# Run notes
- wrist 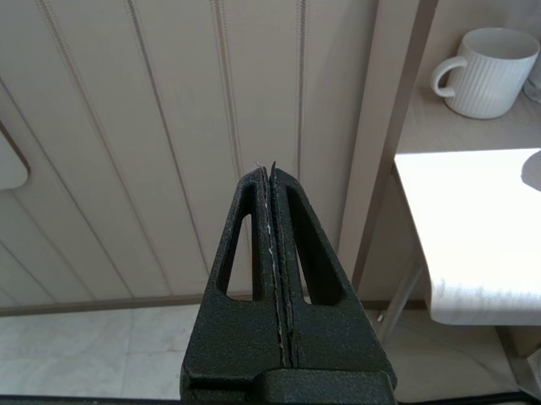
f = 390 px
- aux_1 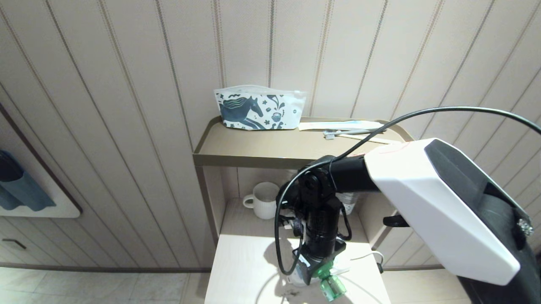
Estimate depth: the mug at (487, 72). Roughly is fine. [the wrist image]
465 millimetres
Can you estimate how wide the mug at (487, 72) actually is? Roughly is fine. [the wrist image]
89 millimetres
